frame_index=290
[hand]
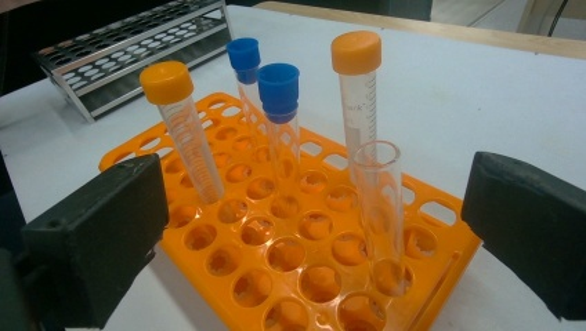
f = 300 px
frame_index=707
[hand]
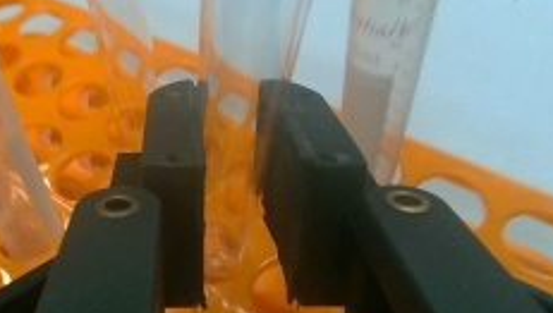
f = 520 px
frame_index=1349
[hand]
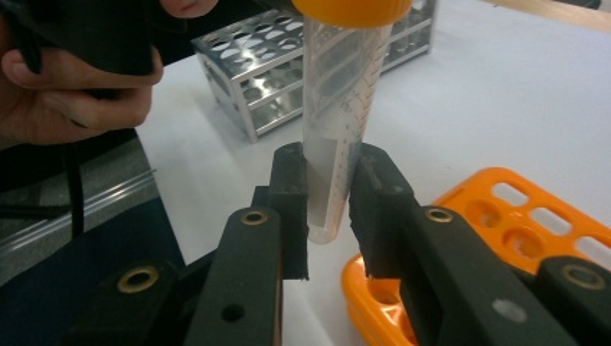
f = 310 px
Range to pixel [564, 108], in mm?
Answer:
278 mm
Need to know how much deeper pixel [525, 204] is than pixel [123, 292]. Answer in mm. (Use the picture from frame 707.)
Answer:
89 mm
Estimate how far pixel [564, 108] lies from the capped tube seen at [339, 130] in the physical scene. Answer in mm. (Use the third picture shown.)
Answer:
305 mm
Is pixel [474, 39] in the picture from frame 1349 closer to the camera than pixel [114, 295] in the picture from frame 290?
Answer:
no
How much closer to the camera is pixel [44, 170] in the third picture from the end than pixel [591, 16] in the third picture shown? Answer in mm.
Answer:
93 mm
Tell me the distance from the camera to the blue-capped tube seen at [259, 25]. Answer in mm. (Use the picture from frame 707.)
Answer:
66 mm
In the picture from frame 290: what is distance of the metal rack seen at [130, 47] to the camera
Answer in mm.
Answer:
408 mm
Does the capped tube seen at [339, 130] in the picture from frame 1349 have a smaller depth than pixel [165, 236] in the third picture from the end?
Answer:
yes
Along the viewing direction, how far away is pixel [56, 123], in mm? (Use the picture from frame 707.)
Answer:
157 mm
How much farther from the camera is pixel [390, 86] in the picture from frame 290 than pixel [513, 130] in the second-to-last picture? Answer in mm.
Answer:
112 mm
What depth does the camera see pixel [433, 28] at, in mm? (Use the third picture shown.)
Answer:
349 mm
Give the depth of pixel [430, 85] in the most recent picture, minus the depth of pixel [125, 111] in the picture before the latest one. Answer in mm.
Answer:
173 mm
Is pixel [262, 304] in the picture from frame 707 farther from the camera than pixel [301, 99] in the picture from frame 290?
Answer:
no
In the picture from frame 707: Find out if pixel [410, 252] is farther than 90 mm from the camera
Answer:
no
